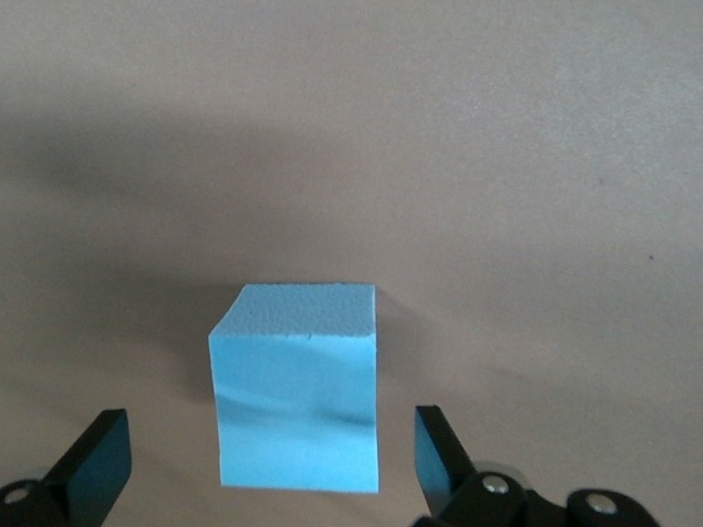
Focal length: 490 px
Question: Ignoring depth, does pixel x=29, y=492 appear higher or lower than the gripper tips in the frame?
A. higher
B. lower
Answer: B

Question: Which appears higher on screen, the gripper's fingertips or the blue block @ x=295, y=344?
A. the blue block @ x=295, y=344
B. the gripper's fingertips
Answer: A

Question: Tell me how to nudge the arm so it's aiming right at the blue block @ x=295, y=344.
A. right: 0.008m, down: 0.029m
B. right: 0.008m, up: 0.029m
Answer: B

